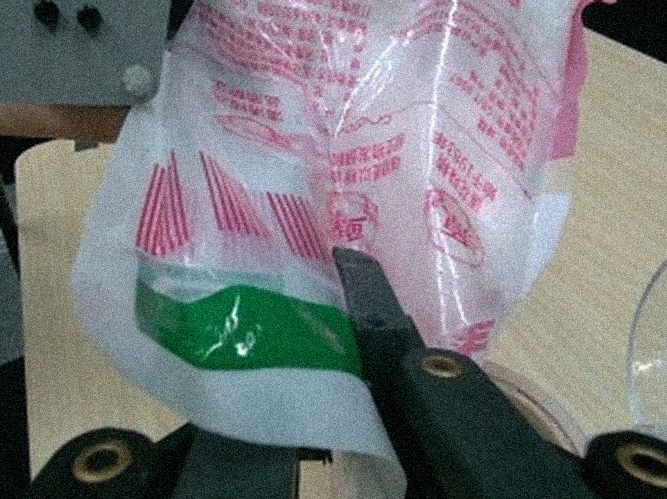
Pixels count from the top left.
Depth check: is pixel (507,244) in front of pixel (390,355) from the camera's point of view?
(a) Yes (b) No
b
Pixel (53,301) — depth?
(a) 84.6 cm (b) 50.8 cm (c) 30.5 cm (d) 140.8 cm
c
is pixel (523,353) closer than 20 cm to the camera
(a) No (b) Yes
a
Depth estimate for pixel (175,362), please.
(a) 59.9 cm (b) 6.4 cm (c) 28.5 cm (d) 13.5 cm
b
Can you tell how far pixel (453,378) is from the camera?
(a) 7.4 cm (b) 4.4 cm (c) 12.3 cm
a
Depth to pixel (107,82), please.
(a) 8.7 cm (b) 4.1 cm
a
